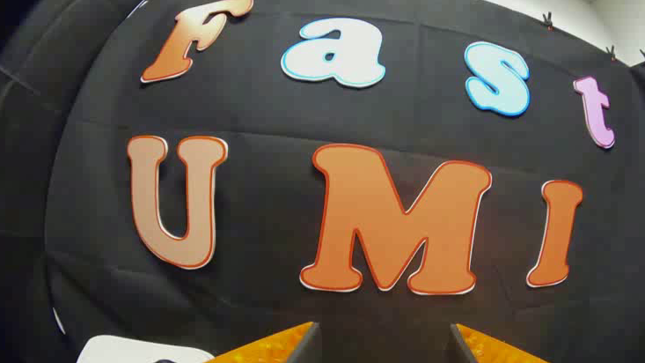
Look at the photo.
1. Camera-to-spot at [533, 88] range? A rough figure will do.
About 22 inches
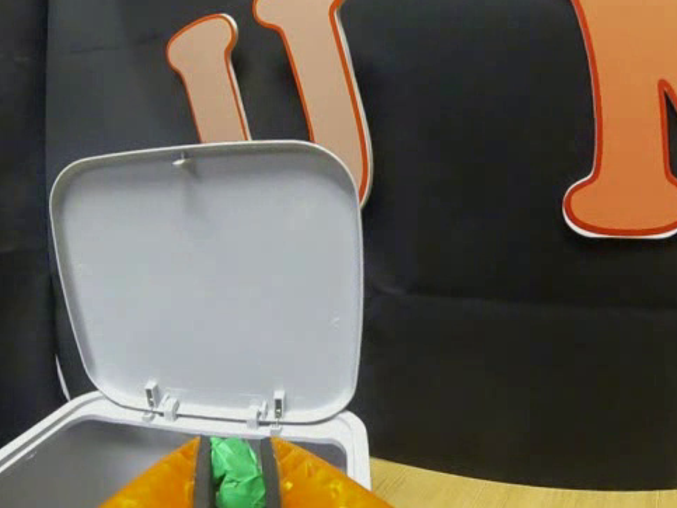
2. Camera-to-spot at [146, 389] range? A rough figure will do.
About 11 inches
